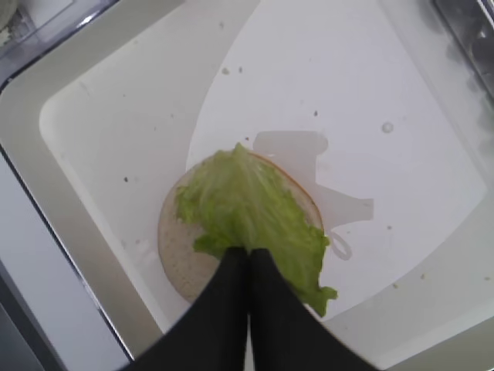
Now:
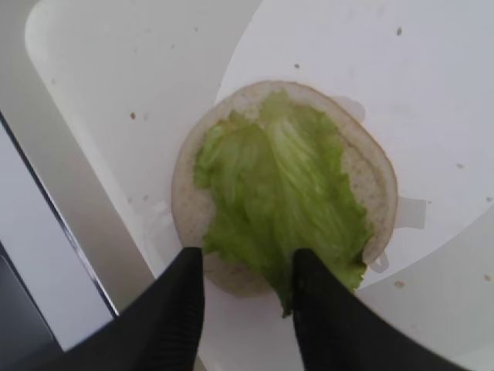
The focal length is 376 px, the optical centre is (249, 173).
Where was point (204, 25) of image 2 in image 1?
[178, 112]
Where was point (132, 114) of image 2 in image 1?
[125, 178]
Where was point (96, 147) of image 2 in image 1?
[96, 204]
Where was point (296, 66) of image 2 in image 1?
[247, 138]
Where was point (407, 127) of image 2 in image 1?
[327, 179]
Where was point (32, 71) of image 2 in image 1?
[45, 149]
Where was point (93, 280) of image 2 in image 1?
[98, 308]
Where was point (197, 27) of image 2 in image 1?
[173, 113]
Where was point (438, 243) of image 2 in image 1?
[357, 262]
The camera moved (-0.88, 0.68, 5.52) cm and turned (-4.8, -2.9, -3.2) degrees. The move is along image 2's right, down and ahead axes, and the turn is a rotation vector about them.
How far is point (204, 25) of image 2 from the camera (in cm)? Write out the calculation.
Match in image 1: (178, 112)
Lens distortion: small
Without the rotation = (178, 112) rotated by (4.8, 2.9, 3.2) degrees = (201, 76)
Disparity in y = 76 - 25 = 51 px
Pixels from centre = 76 - 173 = -97 px
Depth = (focal length * move down - pixels from centre * move ahead) / disparity = (376 * 0.68 - (-97) * 5.52) / 51 = (255.68 - (-535.44)) / 51 = 791.12 / 51 = 15.5 cm
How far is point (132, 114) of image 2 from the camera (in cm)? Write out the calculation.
Match in image 1: (125, 178)
Lens distortion: small
Without the rotation = (125, 178) rotated by (4.8, 2.9, 3.2) degrees = (146, 140)
Disparity in y = 140 - 114 = 26 px
Pixels from centre = 140 - 173 = -33 px
Depth = (focal length * move down - pixels from centre * move ahead) / disparity = (376 * 0.68 - (-33) * 5.52) / 26 = (255.68 - (-182.16)) / 26 = 437.84 / 26 = 16.8 cm
